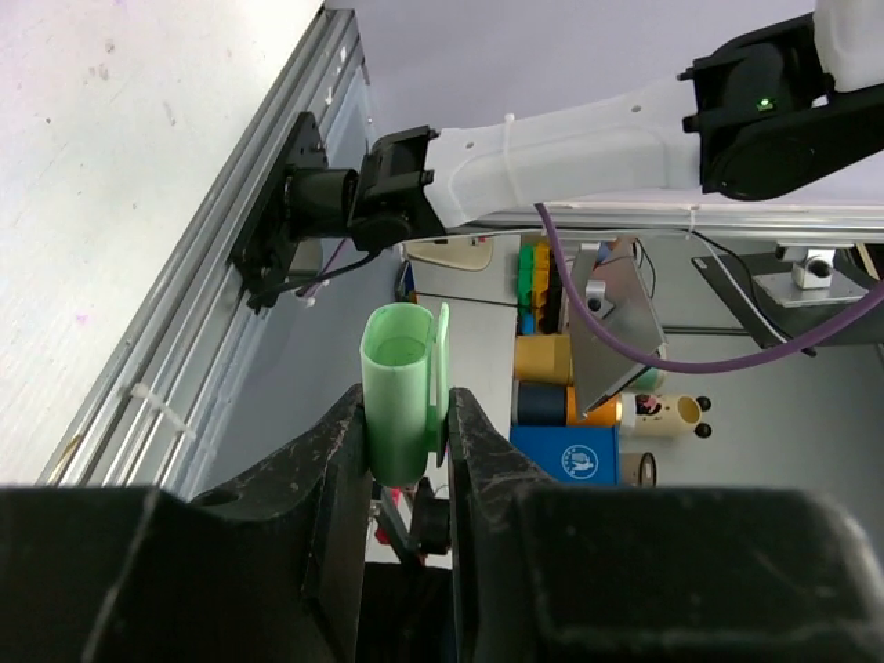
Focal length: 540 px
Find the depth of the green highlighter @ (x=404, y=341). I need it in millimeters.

Around 129 mm.

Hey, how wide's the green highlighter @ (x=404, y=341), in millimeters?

21 mm

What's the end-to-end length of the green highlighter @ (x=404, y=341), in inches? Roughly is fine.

I'd put the green highlighter @ (x=404, y=341) at 2 in.

